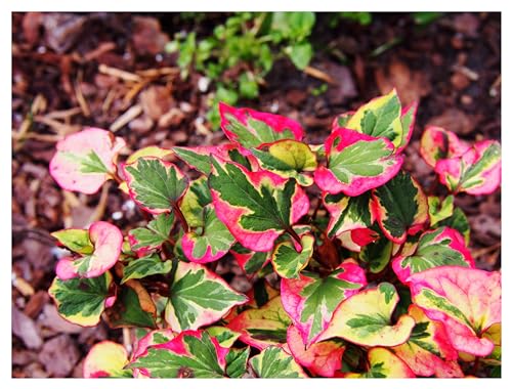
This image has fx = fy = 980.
- Compute the real length of the houttuynia cordata plant near (289,247). Report lengths in millimetres. Roughly is fine.
- At full length, the houttuynia cordata plant near (289,247) measures close to 253 mm.
- Compare the depth of the dry stick near (320,75) and the green leaf near (255,204); which is closer to the camera?
- Comparing the dry stick near (320,75) and the green leaf near (255,204), the smaller distance from the camera belongs to the green leaf.
- From this vantage point, how far off is the heart-shaped leaf near (184,357)? Report lengths in millimetres. Roughly is fine.
- From where the picture was taken, the heart-shaped leaf near (184,357) is about 537 mm away.
